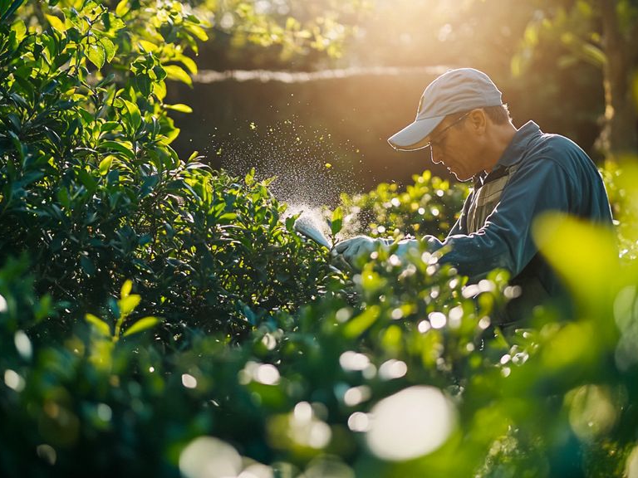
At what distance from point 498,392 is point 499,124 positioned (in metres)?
2.93

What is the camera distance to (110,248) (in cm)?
279

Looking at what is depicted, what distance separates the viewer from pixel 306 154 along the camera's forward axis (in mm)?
9601

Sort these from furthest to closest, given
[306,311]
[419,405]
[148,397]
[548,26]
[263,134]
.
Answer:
1. [548,26]
2. [263,134]
3. [306,311]
4. [148,397]
5. [419,405]

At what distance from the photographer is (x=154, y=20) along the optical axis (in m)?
4.06

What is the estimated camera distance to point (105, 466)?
1.19 metres

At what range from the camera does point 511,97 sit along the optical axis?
14883 millimetres

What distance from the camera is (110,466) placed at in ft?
3.96

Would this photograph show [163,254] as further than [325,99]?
No

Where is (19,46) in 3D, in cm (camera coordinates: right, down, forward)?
(-114, -74, 283)

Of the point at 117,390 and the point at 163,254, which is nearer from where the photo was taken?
the point at 117,390

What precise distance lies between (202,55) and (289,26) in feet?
35.0

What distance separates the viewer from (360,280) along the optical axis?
196cm

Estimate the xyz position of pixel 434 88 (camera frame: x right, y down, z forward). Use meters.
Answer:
(0.62, -0.81, 4.04)

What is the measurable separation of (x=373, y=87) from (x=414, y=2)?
12783mm

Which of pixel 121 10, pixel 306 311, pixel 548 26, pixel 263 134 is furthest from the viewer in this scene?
pixel 548 26

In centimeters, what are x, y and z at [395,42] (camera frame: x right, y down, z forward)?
(408, -1045, 3999)

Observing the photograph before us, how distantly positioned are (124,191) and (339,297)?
100 centimetres

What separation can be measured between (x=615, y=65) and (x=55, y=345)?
12617mm

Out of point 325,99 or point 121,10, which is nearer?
point 121,10

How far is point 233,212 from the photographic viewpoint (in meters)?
3.01

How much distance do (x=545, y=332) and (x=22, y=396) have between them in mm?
962

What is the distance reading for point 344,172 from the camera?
11.3m
